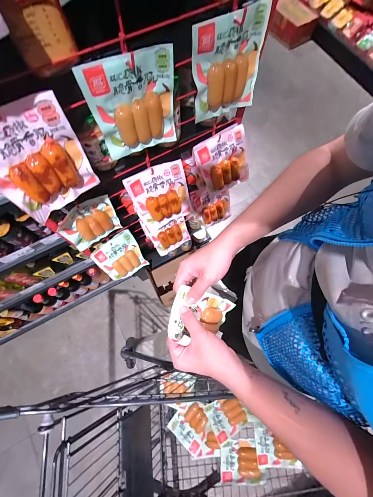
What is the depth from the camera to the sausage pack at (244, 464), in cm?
74.4
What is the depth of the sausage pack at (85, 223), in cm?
51.2
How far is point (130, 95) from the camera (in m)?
0.331
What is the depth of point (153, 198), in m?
0.506
